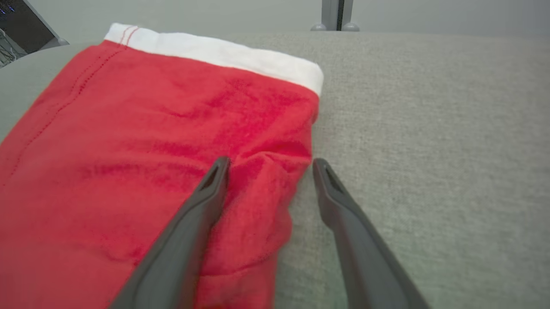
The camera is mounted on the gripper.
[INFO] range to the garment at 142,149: 10.3 centimetres
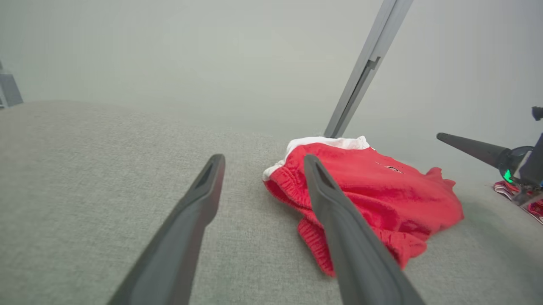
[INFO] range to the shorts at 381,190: 22.0 centimetres
